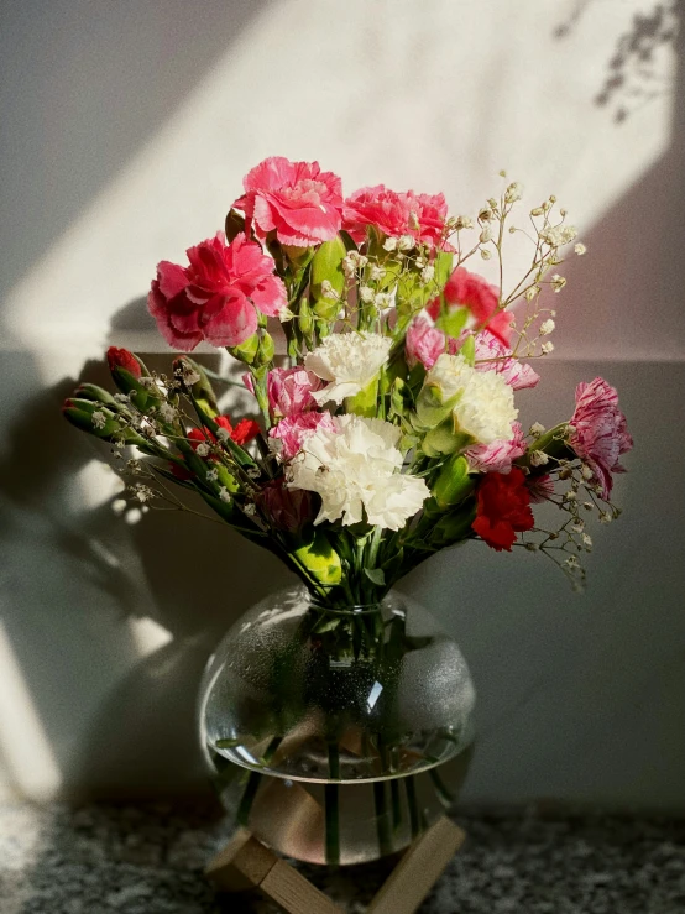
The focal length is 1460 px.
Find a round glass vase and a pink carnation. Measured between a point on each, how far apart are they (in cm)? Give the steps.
Round glass vase: at (338, 724), depth ≈ 69.0 cm
Pink carnation: at (215, 293), depth ≈ 65.7 cm
Offset across the image ≈ 20.7 cm
Depth offset = 69.0 - 65.7 = 3.3 cm
Distance = sqrt(offset across the image^2 + depth offset^2) = sqrt(20.7^2 + 3.3^2) = 21.0 cm
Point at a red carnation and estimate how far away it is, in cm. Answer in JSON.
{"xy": [502, 508], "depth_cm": 65.3}
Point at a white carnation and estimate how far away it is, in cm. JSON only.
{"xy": [357, 474], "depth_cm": 62.5}
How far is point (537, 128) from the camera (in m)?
0.779
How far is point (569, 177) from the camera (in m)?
0.783
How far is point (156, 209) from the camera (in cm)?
79.2
